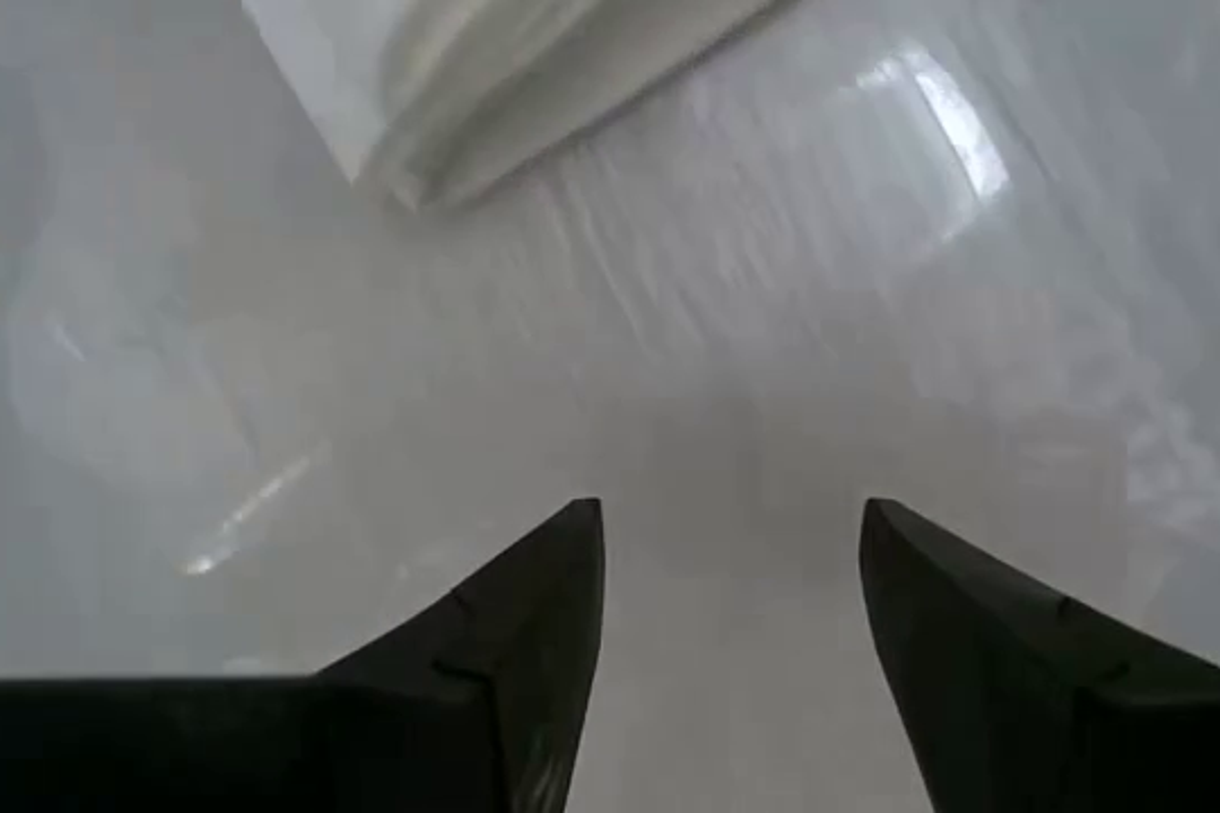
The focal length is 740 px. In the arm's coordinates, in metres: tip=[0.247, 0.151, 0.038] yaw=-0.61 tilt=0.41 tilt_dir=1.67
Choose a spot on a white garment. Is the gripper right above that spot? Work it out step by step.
White garment: at (443, 86)
Where the gripper would land: (768, 496)
Offset right in the picture ≈ -0.066 m
Offset up in the picture ≈ 0.083 m
Picture right, in the arm's axes = (cos(yaw), sin(yaw)) = (cos(-0.61), sin(-0.61)) = (0.820, -0.573)
Picture up, in the arm's axes = (-sin(yaw), cos(yaw)) = (0.573, 0.820)
Move = offset right × picture right + offset up × picture up = -0.066 × (0.820, -0.573) + 0.083 × (0.573, 0.820) = (-0.007, 0.106) m
Target = tip + move = (0.247, 0.151) + (-0.007, 0.106) = (0.240, 0.257) m
Distance to move = √((-0.007)² + 0.106²) = 0.106 m
Lined up (within 0.02 m)? 0.106 ≥ 0.02, so no
